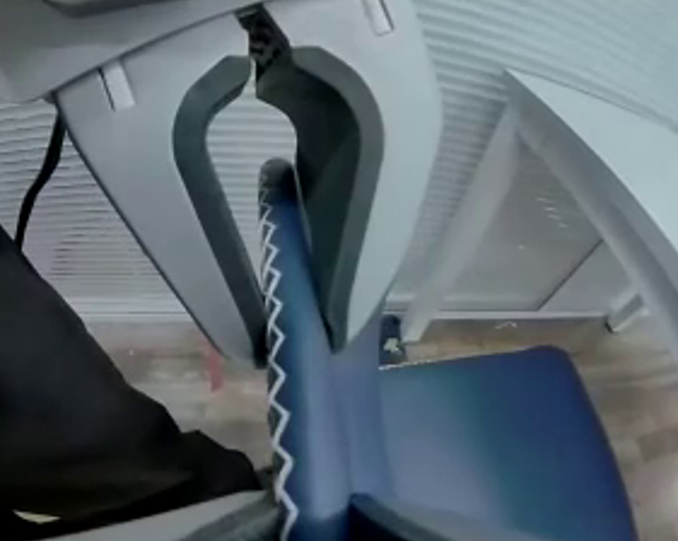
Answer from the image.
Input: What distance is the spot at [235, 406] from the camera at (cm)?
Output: 89.7 cm
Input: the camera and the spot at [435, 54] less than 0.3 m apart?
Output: no
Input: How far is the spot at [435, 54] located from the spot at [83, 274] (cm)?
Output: 97.2 cm
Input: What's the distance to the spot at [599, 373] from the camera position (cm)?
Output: 115.3 cm
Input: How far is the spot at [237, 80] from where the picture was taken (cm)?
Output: 9.7 cm
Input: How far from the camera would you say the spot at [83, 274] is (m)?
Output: 0.862 m
